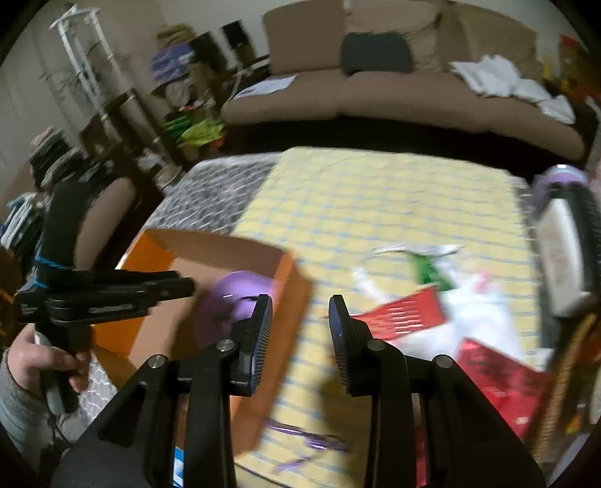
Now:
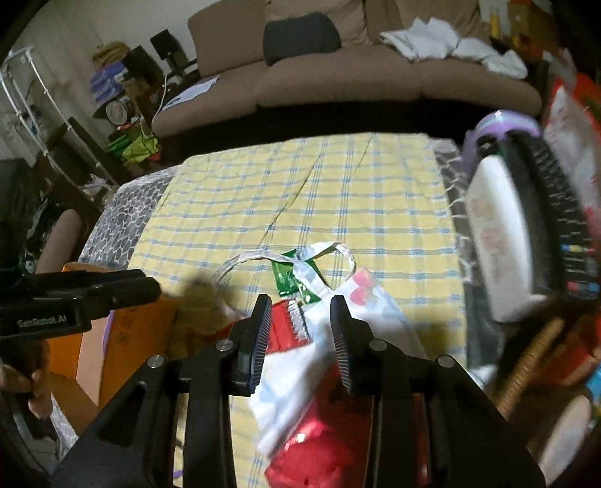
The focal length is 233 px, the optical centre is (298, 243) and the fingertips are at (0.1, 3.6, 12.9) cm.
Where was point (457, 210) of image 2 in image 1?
[531, 235]
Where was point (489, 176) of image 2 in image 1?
[556, 213]
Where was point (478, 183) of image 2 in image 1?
[547, 217]
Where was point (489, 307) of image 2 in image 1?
[550, 305]
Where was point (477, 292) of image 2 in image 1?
[543, 294]
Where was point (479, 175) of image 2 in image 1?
[548, 212]
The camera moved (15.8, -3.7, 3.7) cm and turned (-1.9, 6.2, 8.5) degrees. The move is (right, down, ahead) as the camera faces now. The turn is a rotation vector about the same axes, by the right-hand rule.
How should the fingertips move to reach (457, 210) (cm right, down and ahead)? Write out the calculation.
In image 1: (531, 235)
Lens distortion: too large to triangulate
Depth by eye ≈ 25.5 cm
Right of the camera ≈ 21.1 cm
Down from the camera ≈ -4.4 cm
From the fingertips = (right, down, depth) - fingertips = (21.1, -4.4, 25.5) - (0.1, 3.6, 12.9) = (21.0, -8.0, 12.6) cm
Would the fingertips close on that exact spot? no
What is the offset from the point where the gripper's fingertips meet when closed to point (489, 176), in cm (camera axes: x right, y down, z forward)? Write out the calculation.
In image 1: (556, 213)
Lens distortion: too large to triangulate
Depth by eye ≈ 17.6 cm
Right of the camera ≈ 20.1 cm
Down from the camera ≈ -7.1 cm
From the fingertips = (right, down, depth) - fingertips = (20.1, -7.1, 17.6) - (0.1, 3.6, 12.9) = (20.0, -10.7, 4.7) cm
Would the fingertips close on that exact spot? no
